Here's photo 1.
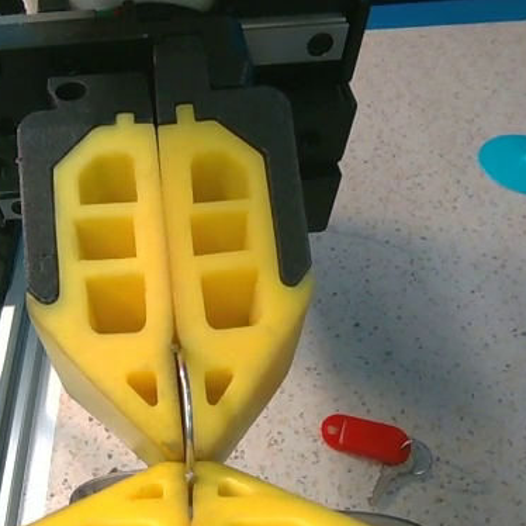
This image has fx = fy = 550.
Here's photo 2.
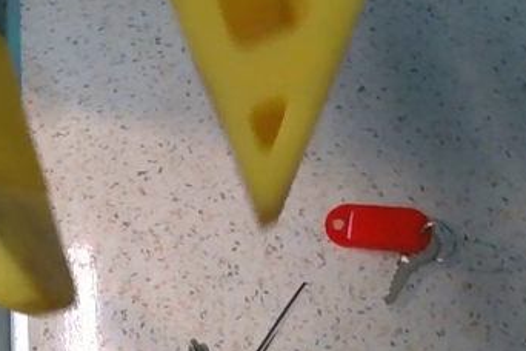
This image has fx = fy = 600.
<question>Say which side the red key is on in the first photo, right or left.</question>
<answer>right</answer>
